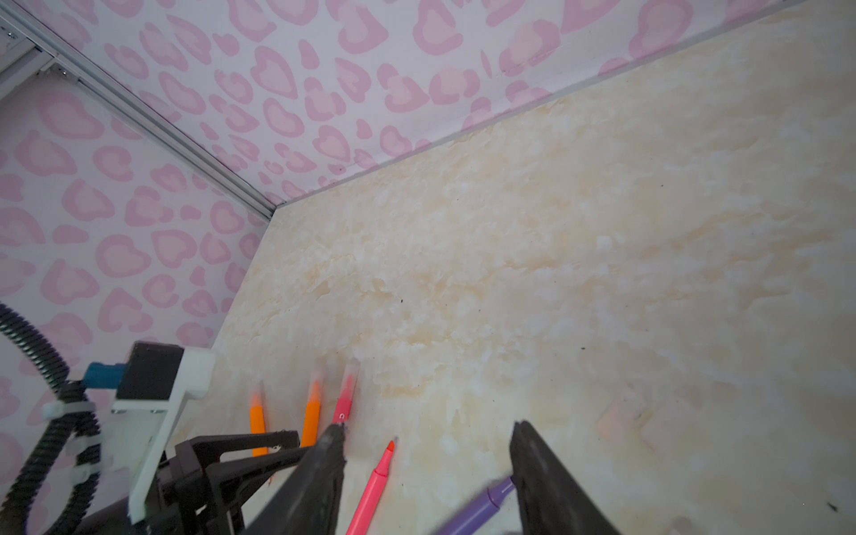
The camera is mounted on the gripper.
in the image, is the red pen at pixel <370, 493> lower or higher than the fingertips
lower
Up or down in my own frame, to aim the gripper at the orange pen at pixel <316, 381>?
down
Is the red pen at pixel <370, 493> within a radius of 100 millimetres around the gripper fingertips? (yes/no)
no
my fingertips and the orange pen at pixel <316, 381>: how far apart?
32.1 centimetres
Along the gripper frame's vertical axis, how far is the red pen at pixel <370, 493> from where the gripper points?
down: 19.9 centimetres
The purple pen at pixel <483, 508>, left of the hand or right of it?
right
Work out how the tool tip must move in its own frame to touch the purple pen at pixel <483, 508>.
right: 4.3 centimetres, then down: 15.5 centimetres, then forward: 5.9 centimetres
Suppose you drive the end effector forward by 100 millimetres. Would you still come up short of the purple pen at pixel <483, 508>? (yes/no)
no
